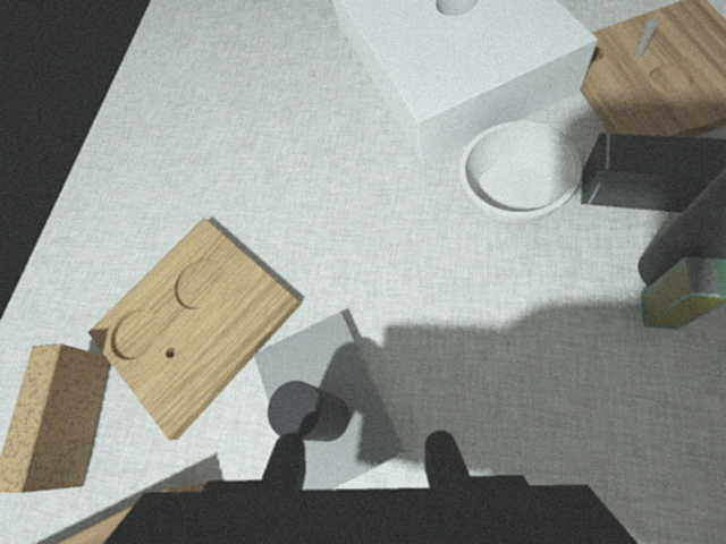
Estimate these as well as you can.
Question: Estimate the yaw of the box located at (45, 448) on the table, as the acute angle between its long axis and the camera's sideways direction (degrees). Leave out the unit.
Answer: 89

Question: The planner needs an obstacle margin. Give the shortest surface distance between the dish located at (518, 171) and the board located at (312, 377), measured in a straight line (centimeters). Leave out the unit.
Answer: 10.0

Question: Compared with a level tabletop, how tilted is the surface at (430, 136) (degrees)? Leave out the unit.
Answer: 90

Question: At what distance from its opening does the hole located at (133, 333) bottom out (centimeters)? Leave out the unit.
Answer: 0.4

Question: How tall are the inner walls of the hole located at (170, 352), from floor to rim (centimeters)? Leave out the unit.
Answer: 0.6

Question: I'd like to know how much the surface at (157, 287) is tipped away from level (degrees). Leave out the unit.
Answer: 0

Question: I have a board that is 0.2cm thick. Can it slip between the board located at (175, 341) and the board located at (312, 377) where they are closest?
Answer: Yes.

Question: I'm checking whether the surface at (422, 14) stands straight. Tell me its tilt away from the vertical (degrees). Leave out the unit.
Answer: 90

